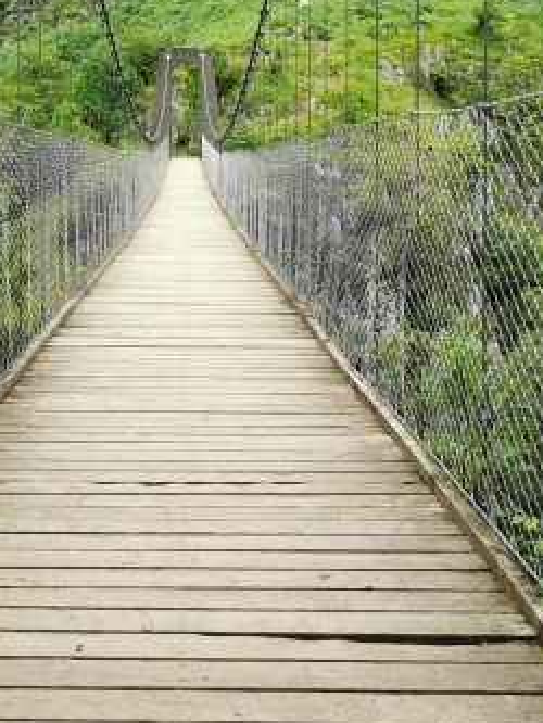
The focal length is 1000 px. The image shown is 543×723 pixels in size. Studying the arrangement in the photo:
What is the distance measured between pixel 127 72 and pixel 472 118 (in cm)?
2220

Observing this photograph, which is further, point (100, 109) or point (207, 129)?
point (207, 129)

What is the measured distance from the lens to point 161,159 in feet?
70.4

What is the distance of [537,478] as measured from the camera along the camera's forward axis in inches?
144

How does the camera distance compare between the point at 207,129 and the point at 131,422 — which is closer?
the point at 131,422

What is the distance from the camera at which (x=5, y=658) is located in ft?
6.96

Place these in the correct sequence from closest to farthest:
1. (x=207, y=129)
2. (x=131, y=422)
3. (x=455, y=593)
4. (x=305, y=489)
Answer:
(x=455, y=593) < (x=305, y=489) < (x=131, y=422) < (x=207, y=129)

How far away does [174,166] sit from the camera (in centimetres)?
2744

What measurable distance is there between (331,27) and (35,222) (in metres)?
16.4

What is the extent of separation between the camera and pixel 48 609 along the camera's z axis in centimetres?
236

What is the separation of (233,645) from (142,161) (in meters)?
12.3

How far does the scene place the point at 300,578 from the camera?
2.58m

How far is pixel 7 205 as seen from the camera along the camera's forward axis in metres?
4.30

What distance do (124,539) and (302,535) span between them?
48cm

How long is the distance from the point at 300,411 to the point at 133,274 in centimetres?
431

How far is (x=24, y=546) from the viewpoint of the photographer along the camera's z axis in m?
2.71

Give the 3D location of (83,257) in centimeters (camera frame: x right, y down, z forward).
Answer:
(-140, -77, 734)

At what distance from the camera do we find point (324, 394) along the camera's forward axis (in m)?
4.45

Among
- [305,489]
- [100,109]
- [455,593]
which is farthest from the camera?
[100,109]

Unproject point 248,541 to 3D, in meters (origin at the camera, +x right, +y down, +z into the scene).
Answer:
(-0.07, 0.47, 2.81)

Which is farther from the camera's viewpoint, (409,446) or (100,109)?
(100,109)

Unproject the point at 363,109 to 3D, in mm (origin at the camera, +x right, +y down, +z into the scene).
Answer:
(1457, -3959, 15534)

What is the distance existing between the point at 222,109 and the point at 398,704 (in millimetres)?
26465
